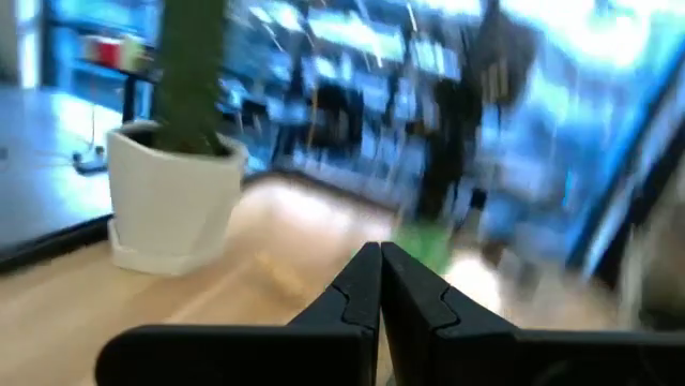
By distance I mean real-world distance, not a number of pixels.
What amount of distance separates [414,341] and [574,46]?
10.047 ft

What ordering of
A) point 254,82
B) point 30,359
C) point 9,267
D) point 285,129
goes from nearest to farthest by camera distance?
point 30,359, point 9,267, point 285,129, point 254,82

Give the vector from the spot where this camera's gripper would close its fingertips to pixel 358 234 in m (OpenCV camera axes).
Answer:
(0.012, 0.049, 0.520)

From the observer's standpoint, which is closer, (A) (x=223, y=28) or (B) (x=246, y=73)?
(A) (x=223, y=28)

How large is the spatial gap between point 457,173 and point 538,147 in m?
2.278

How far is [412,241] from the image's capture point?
0.477 metres

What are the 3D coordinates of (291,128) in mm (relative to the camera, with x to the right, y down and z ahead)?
(-473, -597, 3040)

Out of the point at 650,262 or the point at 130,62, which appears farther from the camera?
the point at 130,62

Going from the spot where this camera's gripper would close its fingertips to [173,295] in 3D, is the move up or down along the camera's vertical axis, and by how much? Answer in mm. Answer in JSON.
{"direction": "down", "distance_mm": 82}

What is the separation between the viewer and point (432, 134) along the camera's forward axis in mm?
587

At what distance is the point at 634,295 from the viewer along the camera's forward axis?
2.013 feet

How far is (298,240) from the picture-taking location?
0.542 meters

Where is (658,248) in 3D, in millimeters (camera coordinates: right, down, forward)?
(586, 97, 642)

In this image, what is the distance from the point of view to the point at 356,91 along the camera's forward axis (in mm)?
3182

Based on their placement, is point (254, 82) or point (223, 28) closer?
point (223, 28)

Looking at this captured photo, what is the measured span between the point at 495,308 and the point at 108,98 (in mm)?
4279

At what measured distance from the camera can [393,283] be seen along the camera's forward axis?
8.3 cm

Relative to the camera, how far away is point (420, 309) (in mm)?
65

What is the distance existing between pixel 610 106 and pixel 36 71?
5.363 metres

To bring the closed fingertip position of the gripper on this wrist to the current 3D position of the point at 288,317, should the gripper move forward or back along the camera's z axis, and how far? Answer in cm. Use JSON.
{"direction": "forward", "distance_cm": 26.0}

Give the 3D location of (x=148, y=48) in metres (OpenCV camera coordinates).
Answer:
(-1.291, -0.964, 2.245)

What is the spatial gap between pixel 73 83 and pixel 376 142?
10.761ft

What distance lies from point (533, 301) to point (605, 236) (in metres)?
0.247

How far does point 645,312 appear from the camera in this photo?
66.6 cm

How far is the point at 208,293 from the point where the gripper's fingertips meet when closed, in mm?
315

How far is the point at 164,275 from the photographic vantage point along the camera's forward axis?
0.374 m

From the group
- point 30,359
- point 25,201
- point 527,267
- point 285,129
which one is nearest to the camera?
point 30,359
